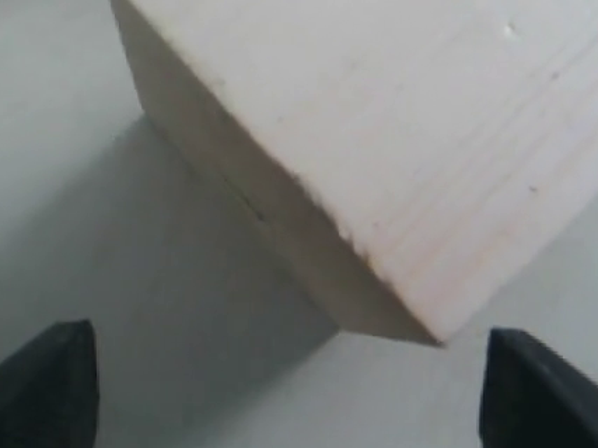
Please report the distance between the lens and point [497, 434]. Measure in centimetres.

11.5

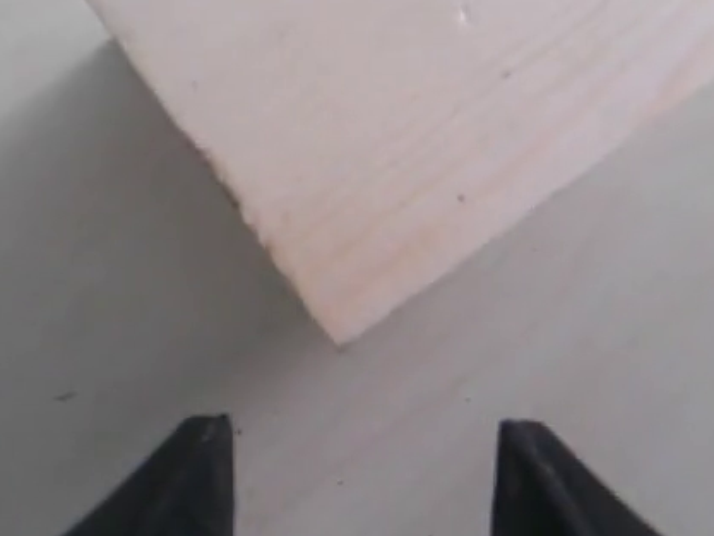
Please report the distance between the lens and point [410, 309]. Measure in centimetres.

20.2

